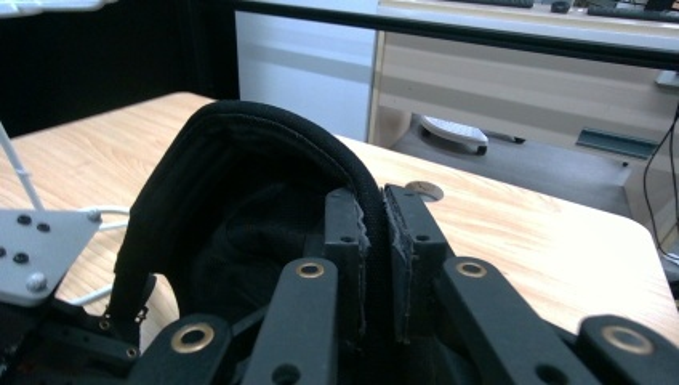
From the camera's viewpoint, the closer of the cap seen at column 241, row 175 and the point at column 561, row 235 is the cap seen at column 241, row 175.
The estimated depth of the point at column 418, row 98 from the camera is 138.9 cm.
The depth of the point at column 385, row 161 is 50.9 cm.
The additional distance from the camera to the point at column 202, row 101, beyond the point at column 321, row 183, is 51.9 cm.
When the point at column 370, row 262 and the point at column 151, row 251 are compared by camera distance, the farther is the point at column 151, row 251.
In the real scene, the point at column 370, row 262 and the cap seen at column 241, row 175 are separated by 10.8 cm, point to point.
